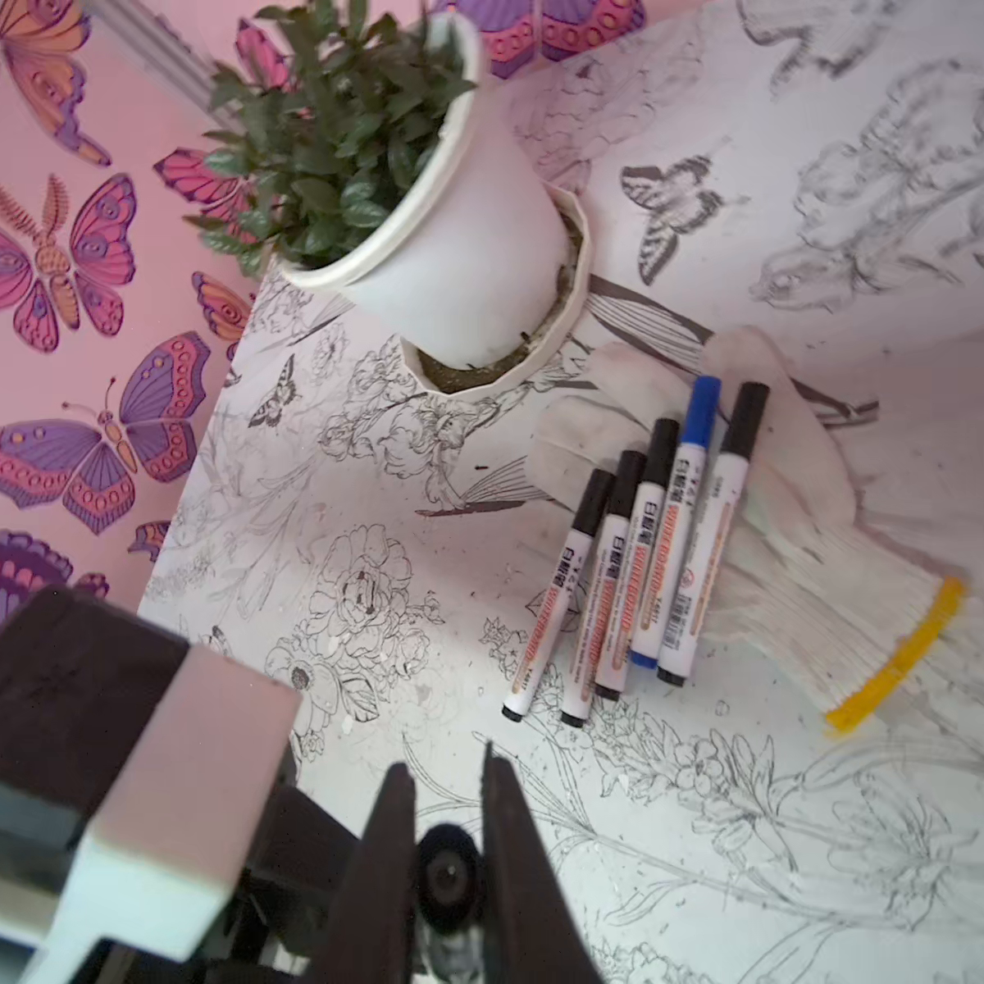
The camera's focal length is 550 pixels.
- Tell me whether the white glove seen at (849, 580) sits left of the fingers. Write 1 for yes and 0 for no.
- 0
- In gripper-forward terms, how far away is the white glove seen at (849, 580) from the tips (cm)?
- approx. 12.7 cm
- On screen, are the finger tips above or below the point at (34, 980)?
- above
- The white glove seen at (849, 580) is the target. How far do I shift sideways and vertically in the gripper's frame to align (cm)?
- 16.6 cm right, then 4.8 cm down
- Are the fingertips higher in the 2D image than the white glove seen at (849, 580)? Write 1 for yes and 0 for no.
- 0
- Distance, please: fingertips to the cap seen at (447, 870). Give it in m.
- approx. 0.014 m
